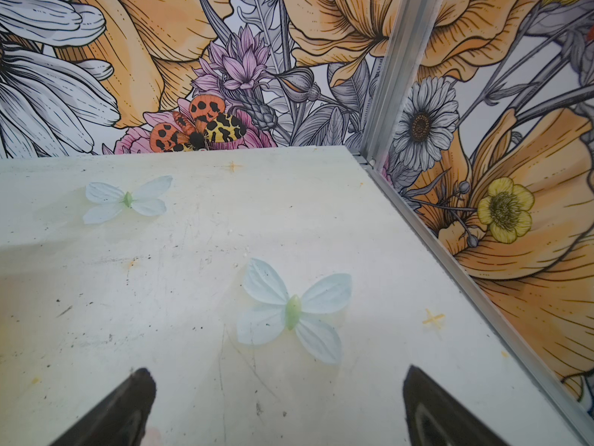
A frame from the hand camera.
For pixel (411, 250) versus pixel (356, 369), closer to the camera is pixel (356, 369).
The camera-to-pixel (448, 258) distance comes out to 11.3 inches.
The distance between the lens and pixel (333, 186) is 14.4 inches.
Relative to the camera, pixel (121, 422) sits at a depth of 2.7 inches.
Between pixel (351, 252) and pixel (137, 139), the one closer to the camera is pixel (351, 252).
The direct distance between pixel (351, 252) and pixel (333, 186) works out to 4.7 inches.
